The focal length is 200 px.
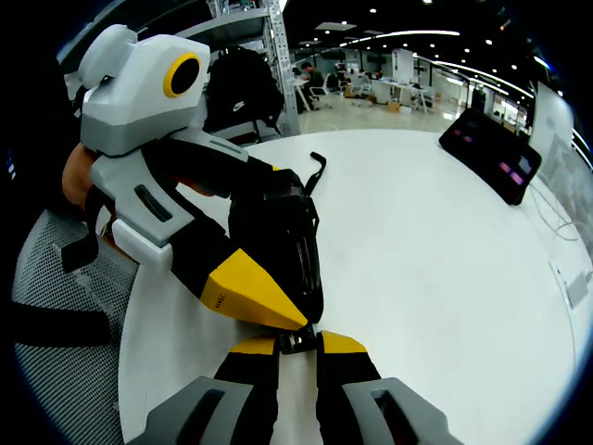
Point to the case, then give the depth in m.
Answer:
(275,227), 0.092 m

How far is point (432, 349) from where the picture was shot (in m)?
0.103

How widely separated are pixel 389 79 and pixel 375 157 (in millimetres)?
4751

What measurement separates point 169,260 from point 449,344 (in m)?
0.189

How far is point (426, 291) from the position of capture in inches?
5.34

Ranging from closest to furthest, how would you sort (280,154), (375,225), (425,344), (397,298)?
1. (425,344)
2. (397,298)
3. (375,225)
4. (280,154)

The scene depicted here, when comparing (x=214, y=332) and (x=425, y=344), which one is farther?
(x=214, y=332)

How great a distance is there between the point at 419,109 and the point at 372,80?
116.6cm

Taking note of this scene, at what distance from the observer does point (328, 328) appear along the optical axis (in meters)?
0.134

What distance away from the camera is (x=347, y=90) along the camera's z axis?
3.434m

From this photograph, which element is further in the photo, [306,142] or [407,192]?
[306,142]

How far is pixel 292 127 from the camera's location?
87.2 centimetres

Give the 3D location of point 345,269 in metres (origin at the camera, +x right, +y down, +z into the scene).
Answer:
(0.040, 0.030, 0.166)

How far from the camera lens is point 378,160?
285mm

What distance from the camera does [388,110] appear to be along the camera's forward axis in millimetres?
2902

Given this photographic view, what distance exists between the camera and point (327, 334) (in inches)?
3.85

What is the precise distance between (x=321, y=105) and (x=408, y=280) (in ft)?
13.450

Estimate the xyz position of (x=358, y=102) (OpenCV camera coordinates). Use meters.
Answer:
(1.223, -2.741, 3.244)
